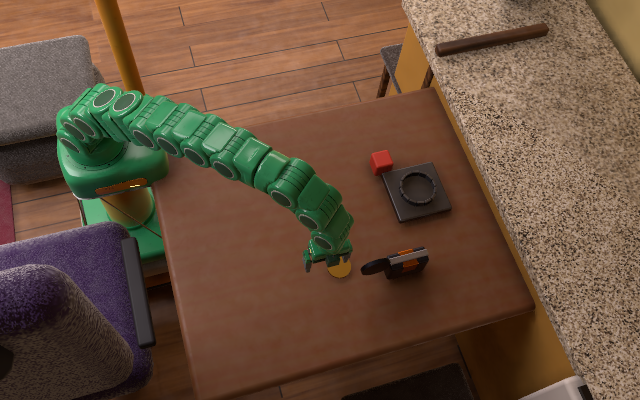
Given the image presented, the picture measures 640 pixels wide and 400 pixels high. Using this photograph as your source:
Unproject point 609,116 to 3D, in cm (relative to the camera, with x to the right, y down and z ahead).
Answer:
(94.9, -27.4, 199.6)

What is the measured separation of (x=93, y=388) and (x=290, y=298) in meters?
0.576

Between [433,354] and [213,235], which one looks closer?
[213,235]

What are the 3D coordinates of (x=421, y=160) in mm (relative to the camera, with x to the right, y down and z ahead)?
(337, -131, 2022)

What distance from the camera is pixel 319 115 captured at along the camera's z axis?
2.074m

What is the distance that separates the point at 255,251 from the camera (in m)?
1.835

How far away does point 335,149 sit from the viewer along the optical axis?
2017 mm

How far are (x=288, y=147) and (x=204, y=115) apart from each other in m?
0.628

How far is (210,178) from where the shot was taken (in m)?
1.936

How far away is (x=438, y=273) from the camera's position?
6.052ft

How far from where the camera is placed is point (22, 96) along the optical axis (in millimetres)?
2426

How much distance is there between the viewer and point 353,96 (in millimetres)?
3071

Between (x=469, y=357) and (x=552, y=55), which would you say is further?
(x=469, y=357)

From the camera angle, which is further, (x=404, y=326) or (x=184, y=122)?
(x=404, y=326)

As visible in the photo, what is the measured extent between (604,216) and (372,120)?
78.9 cm

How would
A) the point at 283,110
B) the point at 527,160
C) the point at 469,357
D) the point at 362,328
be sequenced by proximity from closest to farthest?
the point at 362,328 → the point at 527,160 → the point at 469,357 → the point at 283,110

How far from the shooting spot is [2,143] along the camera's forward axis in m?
2.368

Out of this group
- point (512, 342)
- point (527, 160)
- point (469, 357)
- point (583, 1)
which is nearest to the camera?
point (527, 160)

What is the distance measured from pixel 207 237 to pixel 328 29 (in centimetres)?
179.0

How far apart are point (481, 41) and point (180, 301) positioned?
1299 mm

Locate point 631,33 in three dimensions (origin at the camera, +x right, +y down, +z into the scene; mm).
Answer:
(1064, -569, 2080)

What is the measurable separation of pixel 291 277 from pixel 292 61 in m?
1.640

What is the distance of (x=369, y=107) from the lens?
2.104 meters
